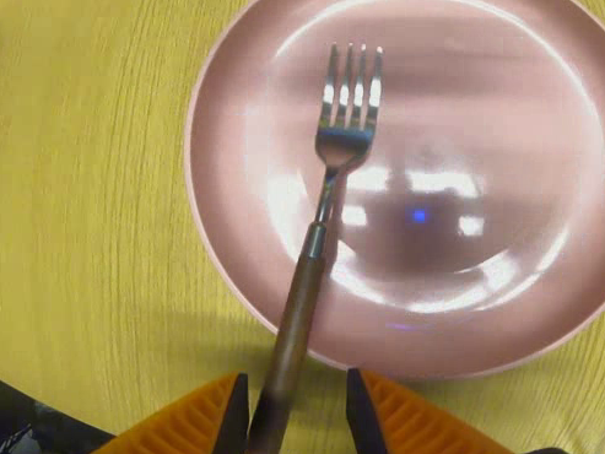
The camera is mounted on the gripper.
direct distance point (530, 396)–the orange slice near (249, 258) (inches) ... orange slice not found
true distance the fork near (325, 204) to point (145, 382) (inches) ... 5.7
